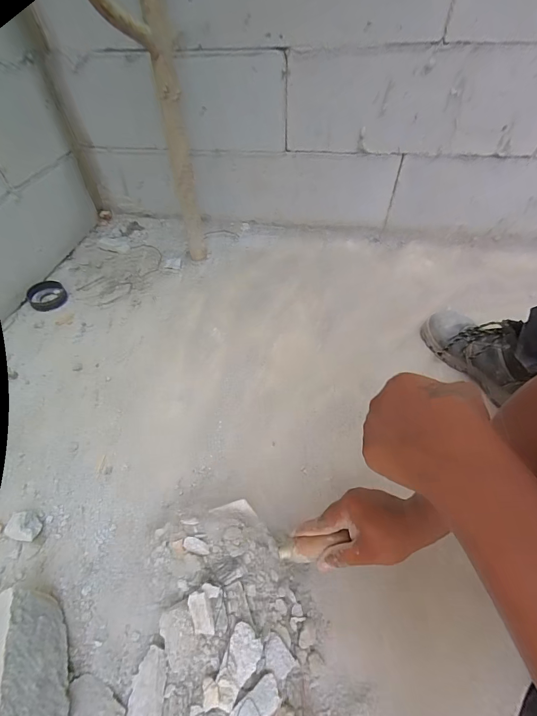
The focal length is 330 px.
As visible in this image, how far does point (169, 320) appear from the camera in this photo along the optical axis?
0.791 m

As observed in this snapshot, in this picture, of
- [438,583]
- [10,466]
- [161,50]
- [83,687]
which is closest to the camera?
[83,687]

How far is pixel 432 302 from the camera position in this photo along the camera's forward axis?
82.6 centimetres

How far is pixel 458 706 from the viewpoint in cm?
36.2

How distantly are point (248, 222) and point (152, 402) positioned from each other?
2.265ft

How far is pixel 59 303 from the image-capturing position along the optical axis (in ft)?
2.708

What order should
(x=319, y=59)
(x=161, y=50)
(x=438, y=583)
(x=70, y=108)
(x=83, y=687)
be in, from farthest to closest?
(x=70, y=108) → (x=319, y=59) → (x=161, y=50) → (x=438, y=583) → (x=83, y=687)

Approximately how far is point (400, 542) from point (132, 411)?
19.10 inches

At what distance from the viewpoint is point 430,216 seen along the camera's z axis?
96.4cm

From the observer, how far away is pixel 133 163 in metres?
0.981

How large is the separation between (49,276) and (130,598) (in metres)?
0.807

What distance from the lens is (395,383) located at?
10.20 inches

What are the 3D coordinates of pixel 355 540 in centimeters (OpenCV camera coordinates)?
(9.4, 19.5, 35.3)

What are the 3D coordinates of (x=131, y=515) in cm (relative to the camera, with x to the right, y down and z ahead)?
(-20.5, 23.6, 49.4)

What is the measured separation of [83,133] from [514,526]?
1253 mm

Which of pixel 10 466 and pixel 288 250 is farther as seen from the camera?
pixel 288 250

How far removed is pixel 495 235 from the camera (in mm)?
978

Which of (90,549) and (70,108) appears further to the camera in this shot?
(70,108)

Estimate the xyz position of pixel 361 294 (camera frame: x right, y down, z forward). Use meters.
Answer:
(0.245, -0.167, 0.864)

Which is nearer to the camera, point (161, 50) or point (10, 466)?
point (10, 466)

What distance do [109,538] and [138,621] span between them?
11.6 centimetres

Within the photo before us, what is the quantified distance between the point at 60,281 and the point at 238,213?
554 millimetres

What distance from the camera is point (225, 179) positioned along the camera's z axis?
0.951 metres
